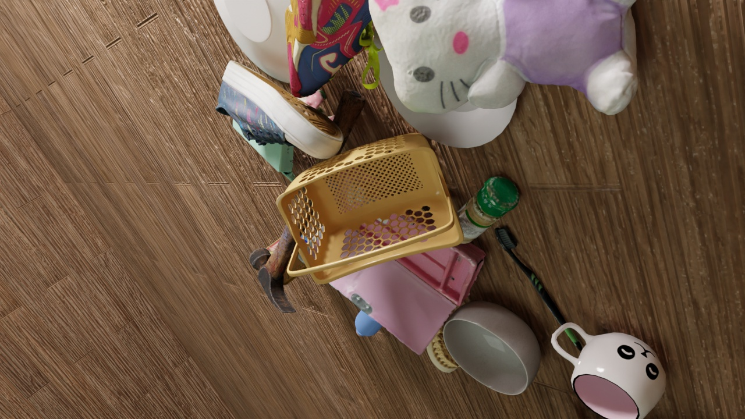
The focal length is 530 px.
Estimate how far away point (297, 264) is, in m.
0.953
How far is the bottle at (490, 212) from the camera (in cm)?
61.4
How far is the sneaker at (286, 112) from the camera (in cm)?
67.1
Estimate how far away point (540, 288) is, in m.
0.633
